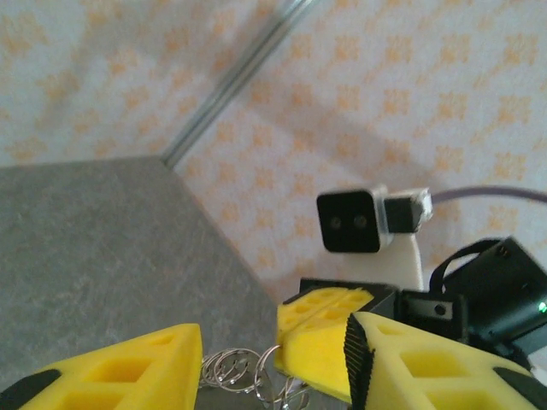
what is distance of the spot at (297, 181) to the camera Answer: approx. 0.735 m
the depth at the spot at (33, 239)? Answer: approx. 0.463 m
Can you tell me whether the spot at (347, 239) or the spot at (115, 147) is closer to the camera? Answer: the spot at (347, 239)
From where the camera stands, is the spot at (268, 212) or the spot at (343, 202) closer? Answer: the spot at (343, 202)
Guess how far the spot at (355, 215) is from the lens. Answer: approx. 0.209 m
